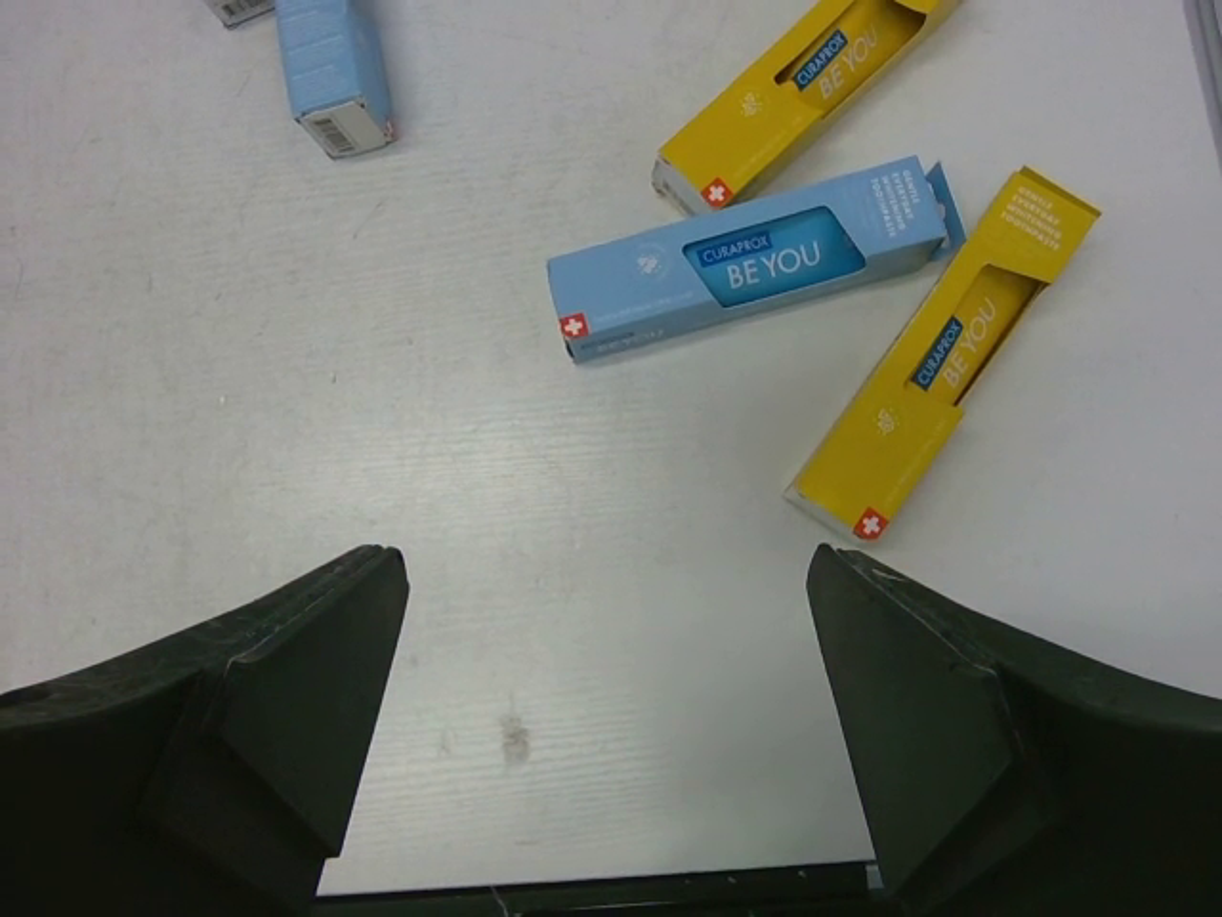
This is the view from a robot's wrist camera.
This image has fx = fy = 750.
The blue carton at 875,224 has a width of 4.4 cm.
Looking through the camera, the blue carton at 875,224 is about 29.7 cm away.
From the viewpoint of this photo, the yellow toothpaste carton at 905,411 is 28.4 cm away.
Physically, the yellow toothpaste carton at 905,411 is about 16.2 cm in length.
